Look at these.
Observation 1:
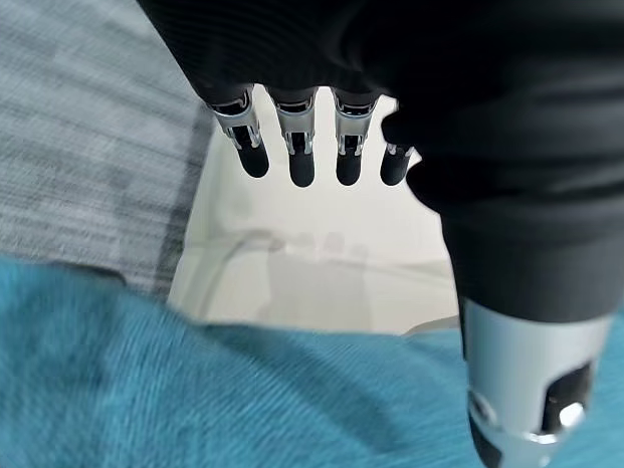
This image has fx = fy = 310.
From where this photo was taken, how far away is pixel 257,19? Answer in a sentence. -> The distance between the camera and pixel 257,19 comes out to 69 millimeters.
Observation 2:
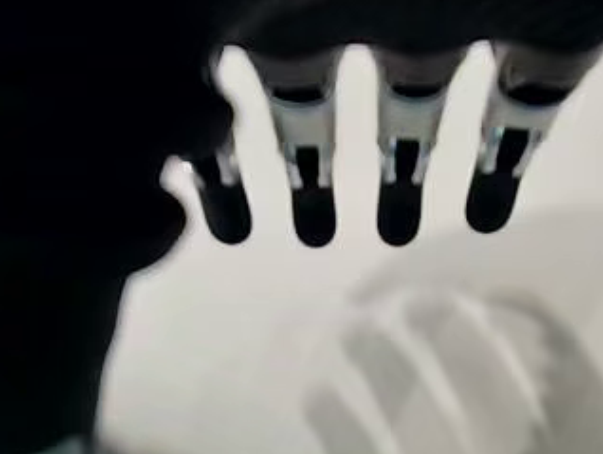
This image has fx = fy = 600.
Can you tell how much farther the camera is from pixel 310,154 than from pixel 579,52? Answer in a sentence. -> The additional distance from the camera to pixel 310,154, beyond pixel 579,52, is 61 millimeters.
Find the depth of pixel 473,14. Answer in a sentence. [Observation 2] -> From where the picture was taken, pixel 473,14 is about 82 millimeters away.
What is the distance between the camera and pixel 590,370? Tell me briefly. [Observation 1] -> The photo places pixel 590,370 at a depth of 64 millimeters.
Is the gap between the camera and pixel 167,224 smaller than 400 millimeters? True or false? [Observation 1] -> false
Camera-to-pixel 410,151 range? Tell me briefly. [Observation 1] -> In camera coordinates, pixel 410,151 has a depth of 172 millimeters.
